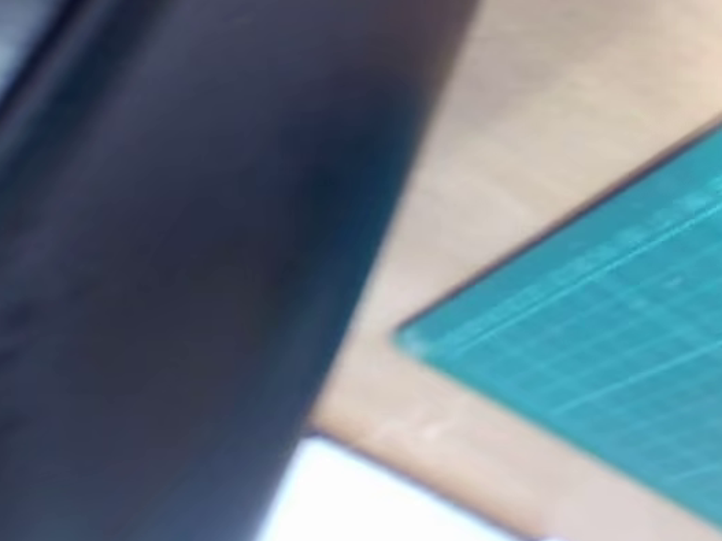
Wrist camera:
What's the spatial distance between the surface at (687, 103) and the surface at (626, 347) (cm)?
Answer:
about 13.7 centimetres
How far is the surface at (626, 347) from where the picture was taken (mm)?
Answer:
about 407 millimetres
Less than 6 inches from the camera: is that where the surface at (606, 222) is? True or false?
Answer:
false
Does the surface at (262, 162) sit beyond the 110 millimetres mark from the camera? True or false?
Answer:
true
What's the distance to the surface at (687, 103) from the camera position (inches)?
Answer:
about 11.7 inches
